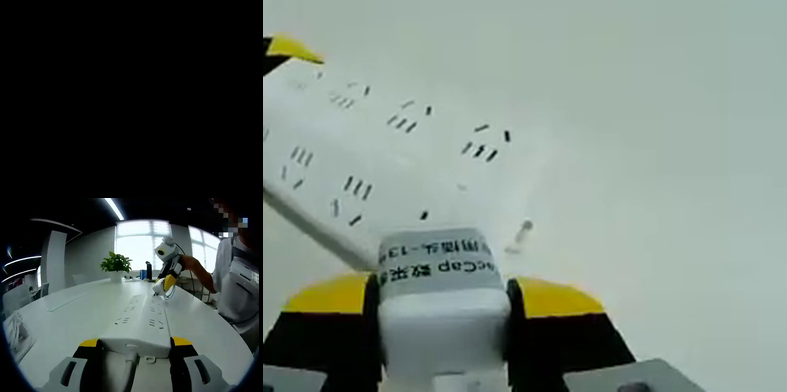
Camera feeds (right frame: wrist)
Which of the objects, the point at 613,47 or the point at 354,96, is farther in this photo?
the point at 613,47

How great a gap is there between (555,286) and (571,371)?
0.037 meters

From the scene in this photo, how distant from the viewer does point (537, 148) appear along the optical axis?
0.204 meters

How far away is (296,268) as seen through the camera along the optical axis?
0.183m

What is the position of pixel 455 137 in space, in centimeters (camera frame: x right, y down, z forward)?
(-3.3, -2.8, 17.6)

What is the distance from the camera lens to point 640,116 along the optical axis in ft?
0.675

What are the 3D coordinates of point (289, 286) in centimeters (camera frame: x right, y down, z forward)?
(-12.8, 5.8, 17.9)

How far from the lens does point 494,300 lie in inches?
3.86

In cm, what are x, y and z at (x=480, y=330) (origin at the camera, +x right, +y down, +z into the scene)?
(-1.0, 3.6, 9.6)

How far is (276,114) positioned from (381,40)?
0.107 metres

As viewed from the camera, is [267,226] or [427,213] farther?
[267,226]

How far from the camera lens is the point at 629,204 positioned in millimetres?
186

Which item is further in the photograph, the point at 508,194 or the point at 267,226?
the point at 267,226

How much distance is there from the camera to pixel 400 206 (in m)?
0.161

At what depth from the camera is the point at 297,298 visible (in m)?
0.084

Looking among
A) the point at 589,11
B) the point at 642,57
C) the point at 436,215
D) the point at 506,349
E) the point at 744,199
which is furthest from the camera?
the point at 589,11

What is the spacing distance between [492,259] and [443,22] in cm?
21.4

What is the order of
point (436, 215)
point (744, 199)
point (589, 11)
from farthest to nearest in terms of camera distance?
point (589, 11) → point (744, 199) → point (436, 215)

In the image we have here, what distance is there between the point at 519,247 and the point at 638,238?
0.190 feet

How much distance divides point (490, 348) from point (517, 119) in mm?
143

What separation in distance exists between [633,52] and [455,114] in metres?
0.125

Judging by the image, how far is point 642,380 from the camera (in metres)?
0.067

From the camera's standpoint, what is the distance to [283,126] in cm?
18.9
